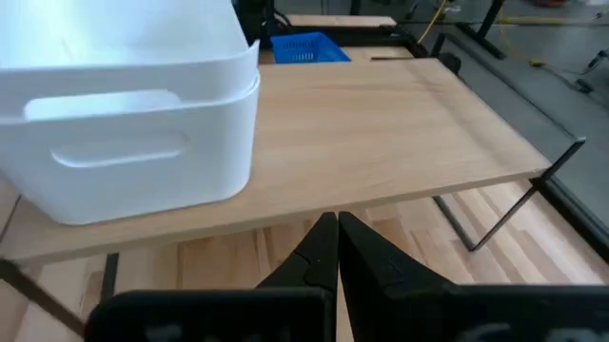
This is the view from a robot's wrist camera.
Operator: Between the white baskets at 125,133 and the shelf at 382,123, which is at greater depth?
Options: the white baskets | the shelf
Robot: the shelf
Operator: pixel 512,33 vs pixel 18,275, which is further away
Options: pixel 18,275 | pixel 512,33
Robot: pixel 512,33
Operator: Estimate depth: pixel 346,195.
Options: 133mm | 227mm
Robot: 227mm
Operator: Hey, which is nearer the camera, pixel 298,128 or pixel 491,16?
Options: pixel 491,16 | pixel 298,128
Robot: pixel 298,128
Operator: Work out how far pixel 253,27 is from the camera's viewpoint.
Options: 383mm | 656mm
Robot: 656mm
